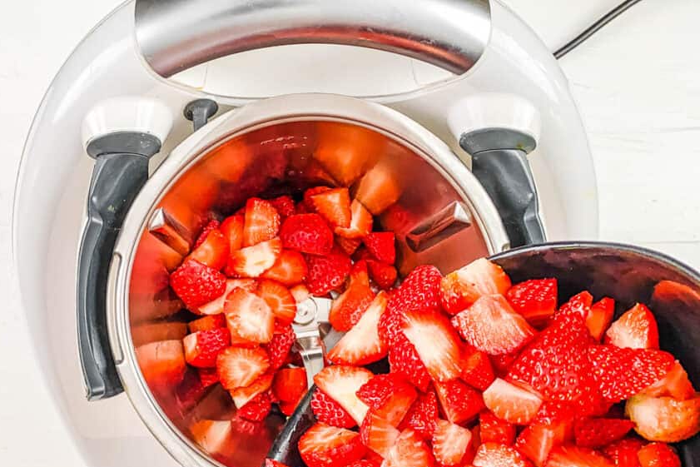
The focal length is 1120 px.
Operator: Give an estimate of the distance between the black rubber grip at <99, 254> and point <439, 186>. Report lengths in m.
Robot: 0.150 meters.
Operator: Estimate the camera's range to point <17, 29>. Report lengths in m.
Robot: 0.624 meters.
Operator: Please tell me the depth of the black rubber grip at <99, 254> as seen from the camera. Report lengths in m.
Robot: 0.479 meters.
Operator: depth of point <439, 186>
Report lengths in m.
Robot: 0.486 meters.
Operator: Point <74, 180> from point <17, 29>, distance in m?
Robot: 0.150 meters.
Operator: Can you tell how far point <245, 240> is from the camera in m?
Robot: 0.529 meters.
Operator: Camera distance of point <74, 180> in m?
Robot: 0.520 meters.
